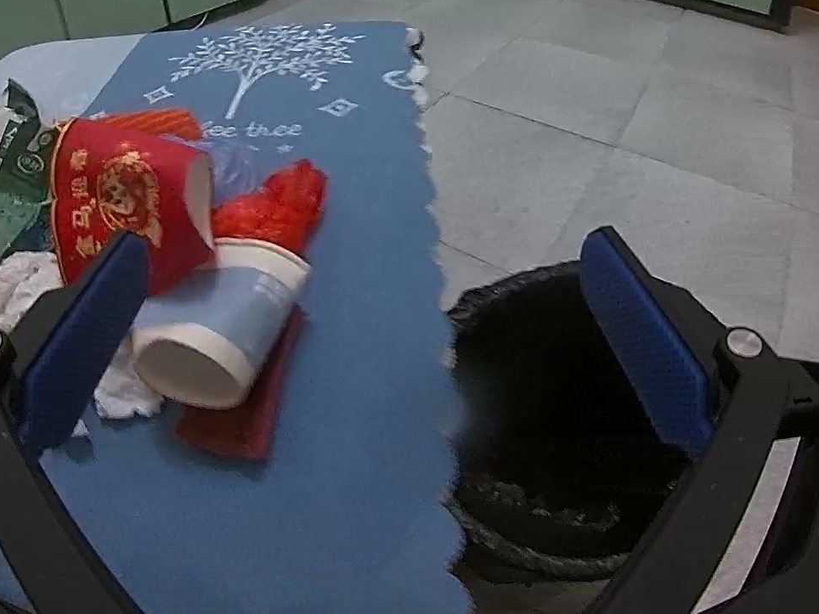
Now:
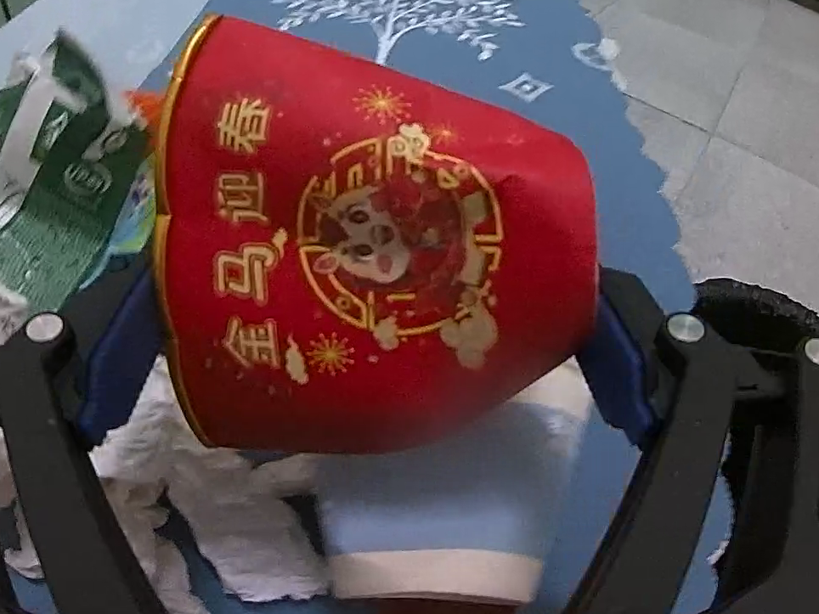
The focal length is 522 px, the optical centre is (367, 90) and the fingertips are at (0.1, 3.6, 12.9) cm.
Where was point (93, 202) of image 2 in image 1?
[33, 178]
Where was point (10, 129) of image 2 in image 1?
out of view
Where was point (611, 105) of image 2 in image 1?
[406, 116]
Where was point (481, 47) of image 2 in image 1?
[314, 82]
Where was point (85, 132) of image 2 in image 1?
[27, 134]
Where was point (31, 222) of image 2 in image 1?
out of view
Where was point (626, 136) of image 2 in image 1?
[411, 137]
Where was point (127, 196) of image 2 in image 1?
[51, 174]
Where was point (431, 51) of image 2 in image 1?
[277, 88]
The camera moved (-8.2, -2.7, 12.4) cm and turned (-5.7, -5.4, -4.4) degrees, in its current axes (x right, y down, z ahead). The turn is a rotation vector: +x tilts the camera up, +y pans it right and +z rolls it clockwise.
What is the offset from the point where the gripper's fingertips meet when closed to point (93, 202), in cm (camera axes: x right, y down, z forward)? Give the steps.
Match in image 1: (33, 178)
Lens distortion: large, but it has little effect on this depth
Corrected for the turn = (33, 178) rotated by (5.7, 5.4, 4.4) degrees = (98, 100)
Disparity in y = 100 - 202 = -102 px
Pixels from centre = 100 - 90 = 10 px
Depth = (focal length * move down - pixels from centre * move ahead) / disparity = (522 * (-2.7) - 10 * 12.4) / (-102) = (-1409.4 - 124) / (-102) = -1533.4 / (-102) = 15.0 cm
Right of the camera ~ -8.9 cm
Down from the camera ~ 3.7 cm
Offset = (right, down, depth) - fingertips = (-8.9, 3.7, 15.0) - (0.1, 3.6, 12.9) = (-9.0, 0.1, 2.1) cm
Between the fingers? no
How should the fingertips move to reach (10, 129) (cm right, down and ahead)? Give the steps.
Match in image 1: out of view, so can't triangulate
Depth by eye ~ 15.8 cm
Right of the camera ~ -13.1 cm
Down from the camera ~ 1.4 cm
Offset = (right, down, depth) - fingertips = (-13.1, 1.4, 15.8) - (0.1, 3.6, 12.9) = (-13.2, -2.2, 2.9) cm
Between the fingers? no
